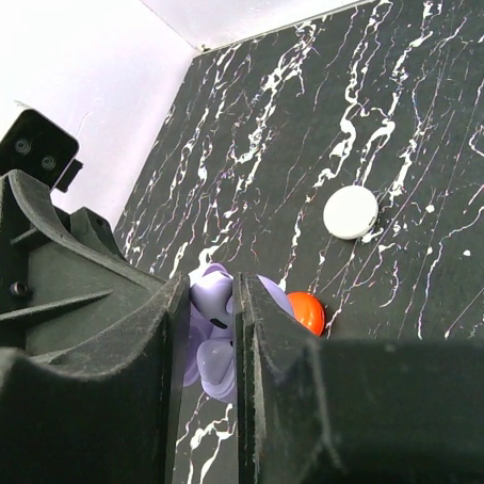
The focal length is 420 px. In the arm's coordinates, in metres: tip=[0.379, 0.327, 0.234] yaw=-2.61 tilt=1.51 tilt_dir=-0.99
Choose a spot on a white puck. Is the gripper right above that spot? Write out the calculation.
White puck: pixel (352, 208)
Where the gripper would land: (437, 390)
Gap right in the picture ≈ -0.022 m
Gap up in the picture ≈ 0.157 m
Picture right, in the arm's axes = (cos(yaw), sin(yaw)) = (cos(-2.61), sin(-2.61)) = (-0.862, -0.507)
Picture up, in the arm's axes = (-sin(yaw), cos(yaw)) = (0.507, -0.862)
Move = gap right · picture right + gap up · picture up = -0.022 · (-0.862, -0.507) + 0.157 · (0.507, -0.862) = (0.099, -0.124) m
Target = tip + move = (0.379, 0.327) + (0.099, -0.124) = (0.478, 0.203) m
Length of the move = √(0.099² + (-0.124)²) = 0.159 m
Lined up (within 0.02 m)? 0.159 ≥ 0.02, so no
